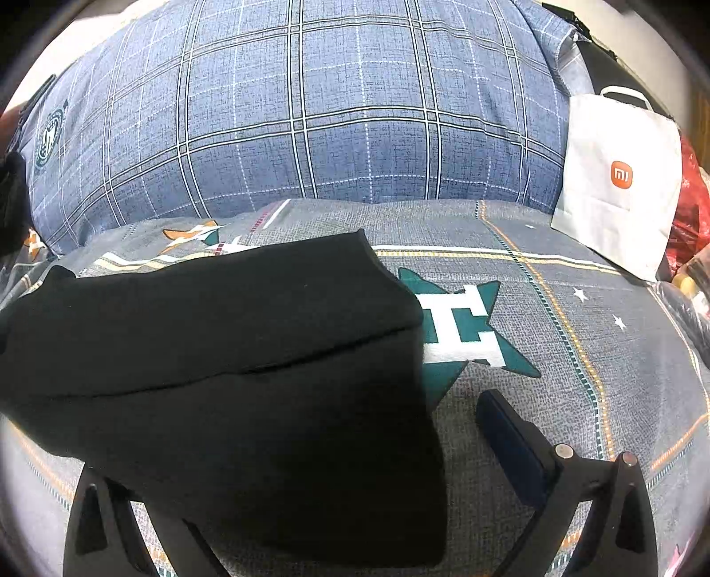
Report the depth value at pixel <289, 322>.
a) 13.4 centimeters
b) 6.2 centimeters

a)

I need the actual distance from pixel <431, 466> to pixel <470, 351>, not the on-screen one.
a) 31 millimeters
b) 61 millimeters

b)

